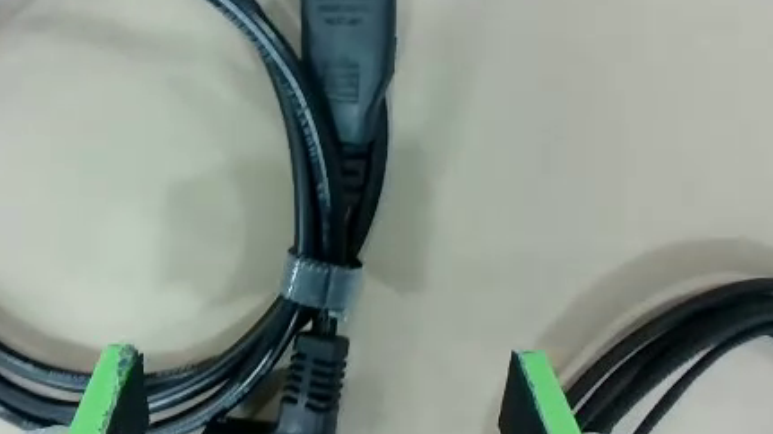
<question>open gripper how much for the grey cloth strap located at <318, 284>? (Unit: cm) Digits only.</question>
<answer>1.1</answer>
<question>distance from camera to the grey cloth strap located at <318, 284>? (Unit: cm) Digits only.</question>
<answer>15.8</answer>
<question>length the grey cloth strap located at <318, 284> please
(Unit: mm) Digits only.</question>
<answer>18</answer>
